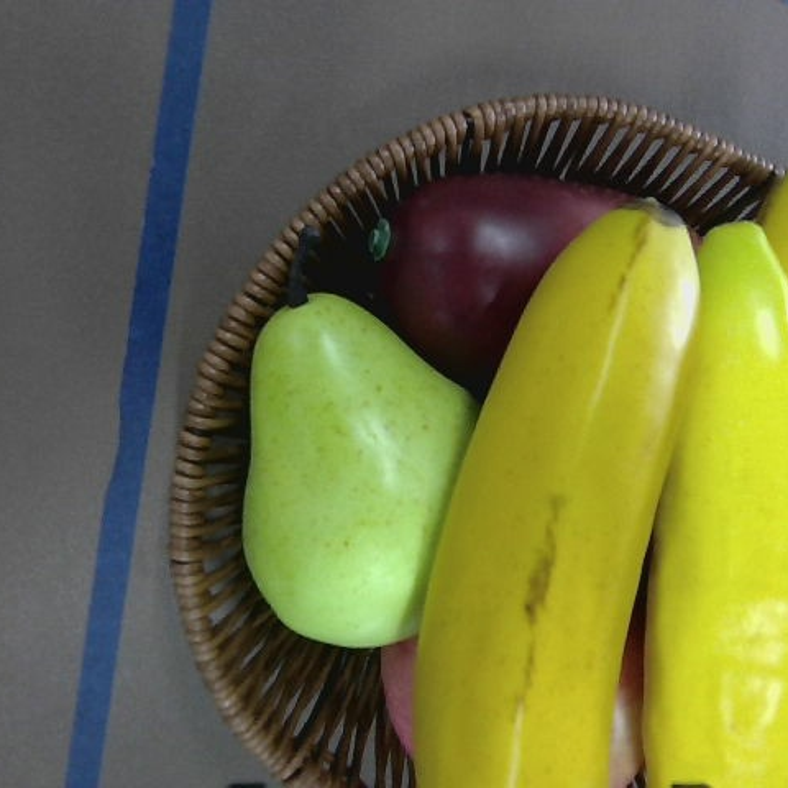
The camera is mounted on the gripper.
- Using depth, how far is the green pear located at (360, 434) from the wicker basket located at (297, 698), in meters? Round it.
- 0.10 m.
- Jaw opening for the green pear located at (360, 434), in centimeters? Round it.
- 5 cm.
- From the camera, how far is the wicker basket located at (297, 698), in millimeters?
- 226 mm.
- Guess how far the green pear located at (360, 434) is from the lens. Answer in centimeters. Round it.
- 18 cm.
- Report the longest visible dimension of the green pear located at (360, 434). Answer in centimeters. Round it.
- 8 cm.
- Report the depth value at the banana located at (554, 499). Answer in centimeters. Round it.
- 15 cm.
